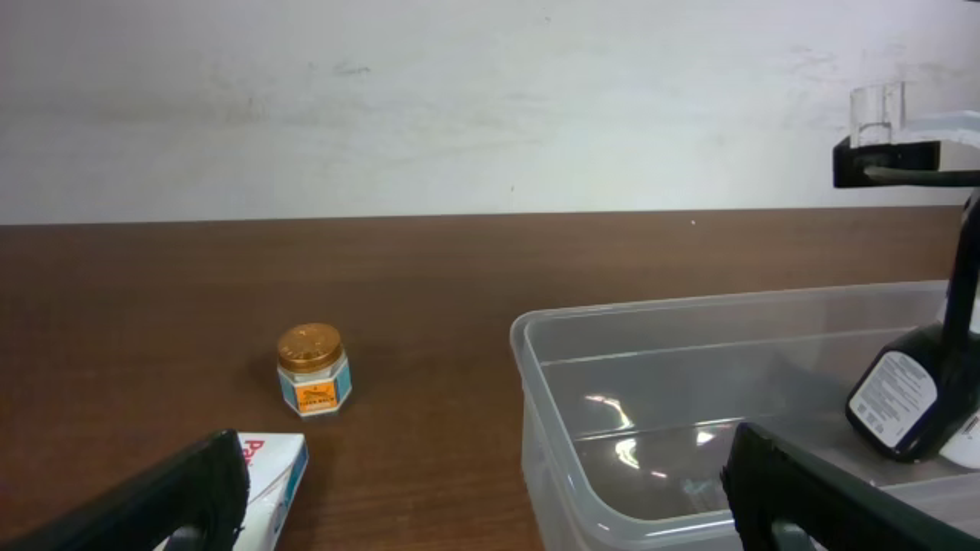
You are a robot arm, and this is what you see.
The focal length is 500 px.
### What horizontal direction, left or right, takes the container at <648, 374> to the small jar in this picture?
left

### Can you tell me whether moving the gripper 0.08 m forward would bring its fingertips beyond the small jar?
nope

